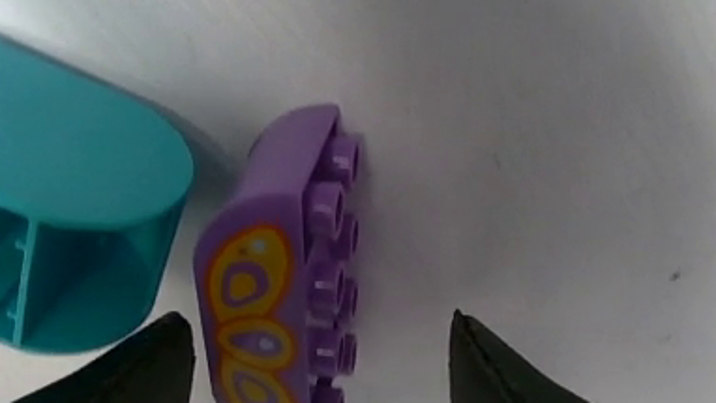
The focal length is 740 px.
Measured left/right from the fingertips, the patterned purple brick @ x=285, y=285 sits 0.4 centimetres left.
